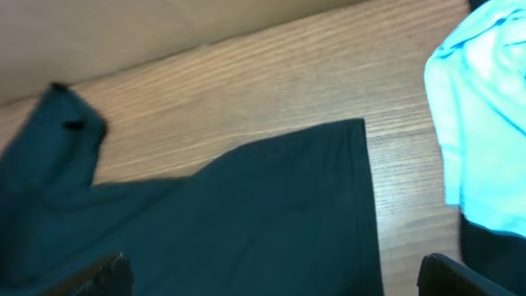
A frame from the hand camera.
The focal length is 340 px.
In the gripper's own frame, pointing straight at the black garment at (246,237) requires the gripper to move down.
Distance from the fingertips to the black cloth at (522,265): 29 cm.
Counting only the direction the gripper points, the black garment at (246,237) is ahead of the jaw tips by 23 cm.
